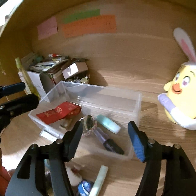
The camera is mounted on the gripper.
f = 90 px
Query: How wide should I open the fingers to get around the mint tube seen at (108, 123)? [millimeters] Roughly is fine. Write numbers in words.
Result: Twenty-five millimetres
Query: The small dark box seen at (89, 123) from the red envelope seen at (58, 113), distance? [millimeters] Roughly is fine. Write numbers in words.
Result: Eighty-eight millimetres
